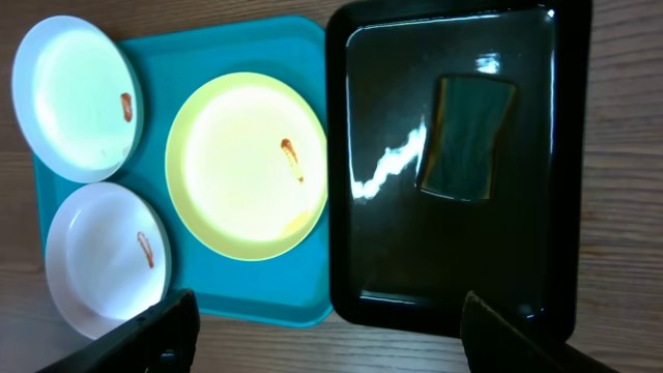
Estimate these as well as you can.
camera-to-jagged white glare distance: 30.5 cm
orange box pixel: can't see any orange box
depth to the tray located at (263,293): 36.3 cm
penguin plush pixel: penguin plush not visible
